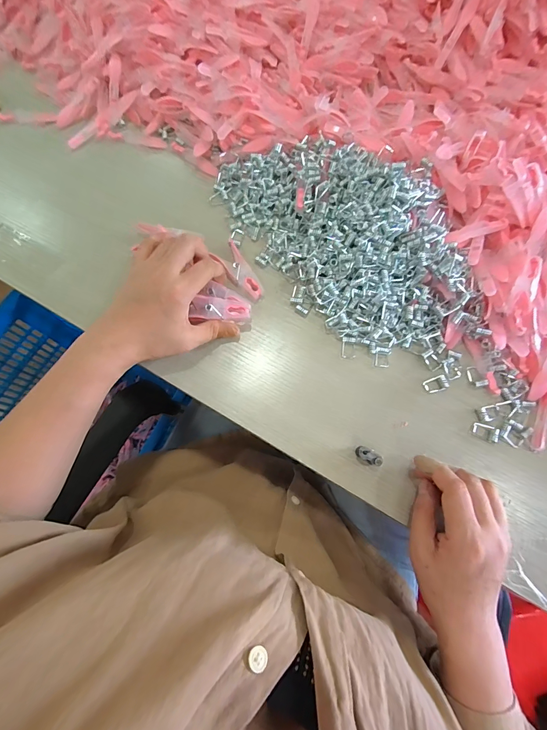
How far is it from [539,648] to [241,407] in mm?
640

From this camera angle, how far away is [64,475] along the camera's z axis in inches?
12.59

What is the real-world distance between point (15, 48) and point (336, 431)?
68.2cm

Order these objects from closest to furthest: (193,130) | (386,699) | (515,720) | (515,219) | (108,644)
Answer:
(108,644) → (386,699) → (515,720) → (515,219) → (193,130)

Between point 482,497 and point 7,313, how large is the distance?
34.33 inches

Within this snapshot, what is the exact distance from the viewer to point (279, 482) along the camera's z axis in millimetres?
388

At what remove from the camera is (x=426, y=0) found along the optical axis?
435mm

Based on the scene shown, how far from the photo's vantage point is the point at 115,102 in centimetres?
44.0

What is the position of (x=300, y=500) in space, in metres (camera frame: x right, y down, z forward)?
(0.030, 0.152, 0.372)

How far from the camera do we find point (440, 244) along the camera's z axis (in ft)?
1.121

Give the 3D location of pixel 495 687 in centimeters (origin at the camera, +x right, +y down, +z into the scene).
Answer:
(16.6, 24.1, 24.7)

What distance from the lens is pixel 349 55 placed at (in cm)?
44.3

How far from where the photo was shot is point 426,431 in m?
0.324

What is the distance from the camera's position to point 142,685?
15.0 centimetres

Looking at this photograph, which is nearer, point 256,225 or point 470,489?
point 470,489

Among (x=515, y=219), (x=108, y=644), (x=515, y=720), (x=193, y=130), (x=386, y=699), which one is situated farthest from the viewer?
(x=193, y=130)

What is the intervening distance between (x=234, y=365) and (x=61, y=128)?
397mm

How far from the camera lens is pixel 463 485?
256 mm

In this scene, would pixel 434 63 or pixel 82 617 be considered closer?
pixel 82 617

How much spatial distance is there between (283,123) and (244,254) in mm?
169

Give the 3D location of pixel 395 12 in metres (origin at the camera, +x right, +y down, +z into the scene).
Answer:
(0.166, -0.482, 0.452)

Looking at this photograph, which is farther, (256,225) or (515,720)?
(256,225)

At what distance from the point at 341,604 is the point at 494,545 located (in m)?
0.119
